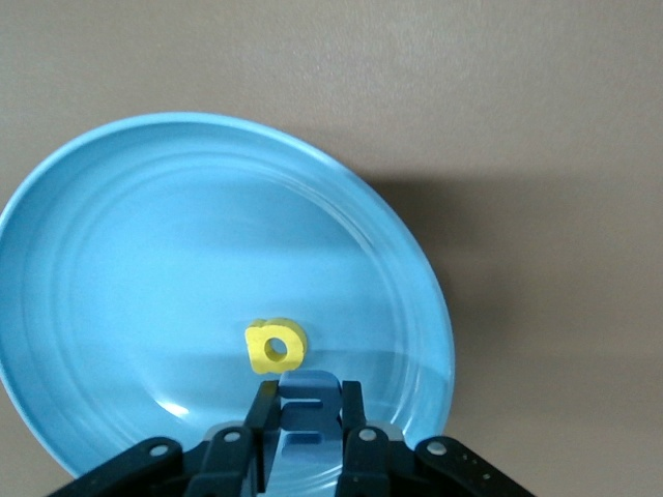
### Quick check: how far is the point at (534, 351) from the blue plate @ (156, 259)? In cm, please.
~16.8 cm

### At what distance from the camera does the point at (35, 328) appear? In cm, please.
~17.8 cm

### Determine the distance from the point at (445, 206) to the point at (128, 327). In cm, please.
~15.0 cm

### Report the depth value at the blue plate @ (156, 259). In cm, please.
~17.3 cm

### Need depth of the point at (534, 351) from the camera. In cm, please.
~17.4 cm

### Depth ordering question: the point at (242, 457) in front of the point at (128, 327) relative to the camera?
Yes

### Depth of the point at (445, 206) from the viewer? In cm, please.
~16.0 cm

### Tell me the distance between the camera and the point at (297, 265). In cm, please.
~16.7 cm

